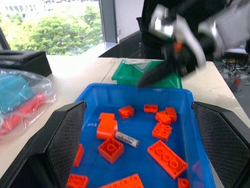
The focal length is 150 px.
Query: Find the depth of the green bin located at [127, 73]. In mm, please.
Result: 444 millimetres
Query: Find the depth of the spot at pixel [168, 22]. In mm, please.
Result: 247 millimetres
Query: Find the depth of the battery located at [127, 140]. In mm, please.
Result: 277 millimetres
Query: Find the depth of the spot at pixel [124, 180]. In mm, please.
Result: 208 millimetres
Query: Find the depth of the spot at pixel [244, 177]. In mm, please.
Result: 61 millimetres
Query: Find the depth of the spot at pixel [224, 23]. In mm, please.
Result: 213 millimetres
